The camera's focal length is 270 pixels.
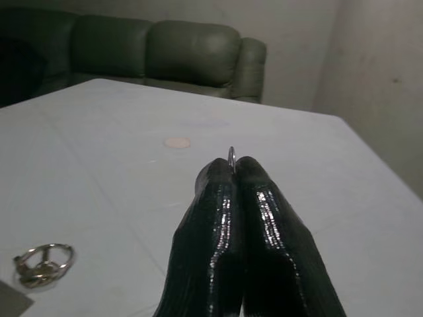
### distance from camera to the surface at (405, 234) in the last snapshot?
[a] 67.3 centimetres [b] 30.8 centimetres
[b]

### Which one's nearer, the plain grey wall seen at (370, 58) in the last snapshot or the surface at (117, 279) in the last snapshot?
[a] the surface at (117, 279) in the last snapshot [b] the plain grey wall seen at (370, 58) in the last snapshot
[a]

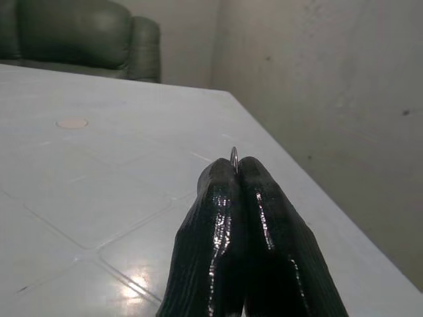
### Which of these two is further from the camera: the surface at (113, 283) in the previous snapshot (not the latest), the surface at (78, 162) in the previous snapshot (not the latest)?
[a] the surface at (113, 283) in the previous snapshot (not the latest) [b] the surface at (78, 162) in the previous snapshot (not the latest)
[b]

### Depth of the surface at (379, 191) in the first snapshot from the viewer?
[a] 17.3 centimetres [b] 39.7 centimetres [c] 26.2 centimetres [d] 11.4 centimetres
[b]

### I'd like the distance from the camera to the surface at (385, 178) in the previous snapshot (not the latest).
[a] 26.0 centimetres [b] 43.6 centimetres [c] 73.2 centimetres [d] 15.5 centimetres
[b]

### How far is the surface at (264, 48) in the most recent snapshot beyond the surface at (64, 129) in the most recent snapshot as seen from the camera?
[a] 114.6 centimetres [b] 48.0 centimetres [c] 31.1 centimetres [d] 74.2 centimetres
[b]

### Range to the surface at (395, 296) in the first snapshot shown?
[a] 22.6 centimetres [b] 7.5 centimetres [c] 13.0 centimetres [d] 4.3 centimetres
[a]

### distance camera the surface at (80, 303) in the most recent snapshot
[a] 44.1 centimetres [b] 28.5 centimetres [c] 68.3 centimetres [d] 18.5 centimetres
[d]

